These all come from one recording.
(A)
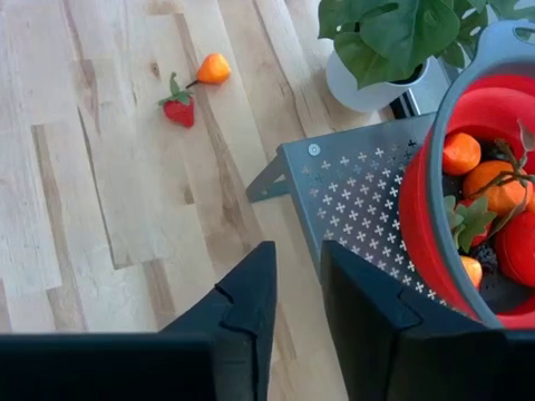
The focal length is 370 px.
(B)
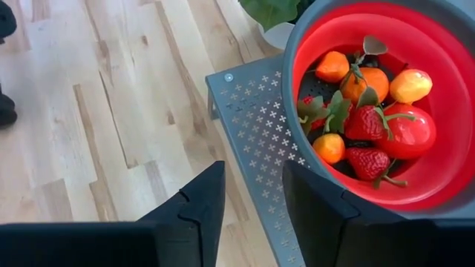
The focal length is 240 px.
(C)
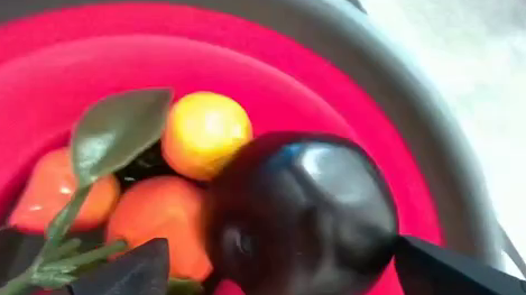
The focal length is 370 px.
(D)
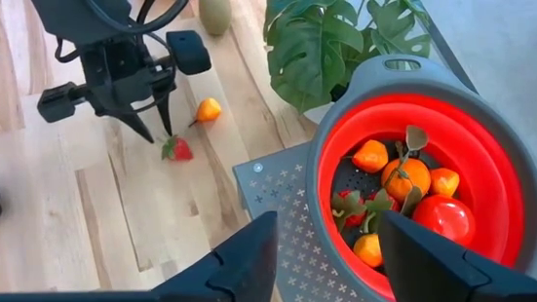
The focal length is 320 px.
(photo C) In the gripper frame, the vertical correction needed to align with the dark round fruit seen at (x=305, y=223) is 17 millimeters up.
